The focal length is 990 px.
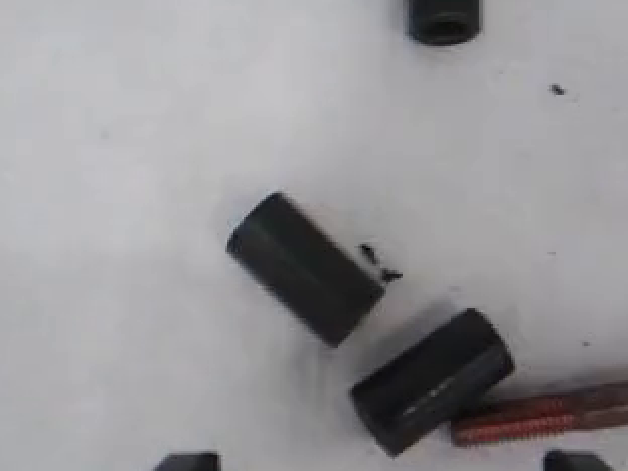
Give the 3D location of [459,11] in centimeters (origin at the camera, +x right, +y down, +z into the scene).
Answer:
(3.3, -5.0, 22.2)

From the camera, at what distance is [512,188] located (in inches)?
8.84

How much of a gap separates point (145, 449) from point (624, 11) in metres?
0.15

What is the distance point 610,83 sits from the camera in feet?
0.76

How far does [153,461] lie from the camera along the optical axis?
20.8 cm

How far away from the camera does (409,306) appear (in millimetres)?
218

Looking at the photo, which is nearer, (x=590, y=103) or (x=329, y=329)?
(x=329, y=329)

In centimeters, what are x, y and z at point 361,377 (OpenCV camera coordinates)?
(1.0, 3.1, 21.4)

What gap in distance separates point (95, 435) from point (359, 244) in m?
0.07

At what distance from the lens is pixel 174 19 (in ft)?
0.74

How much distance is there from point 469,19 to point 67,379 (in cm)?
11.7

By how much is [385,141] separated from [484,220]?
2.9 centimetres

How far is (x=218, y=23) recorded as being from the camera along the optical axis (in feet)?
0.74

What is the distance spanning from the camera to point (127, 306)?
0.700 ft

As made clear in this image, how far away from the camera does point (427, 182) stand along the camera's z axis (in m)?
0.22

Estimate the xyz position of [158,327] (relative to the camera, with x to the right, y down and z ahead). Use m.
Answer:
(-0.033, 0.020, 0.213)

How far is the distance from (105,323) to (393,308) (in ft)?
0.20

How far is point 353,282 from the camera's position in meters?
0.20

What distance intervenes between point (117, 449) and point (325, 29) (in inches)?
4.07
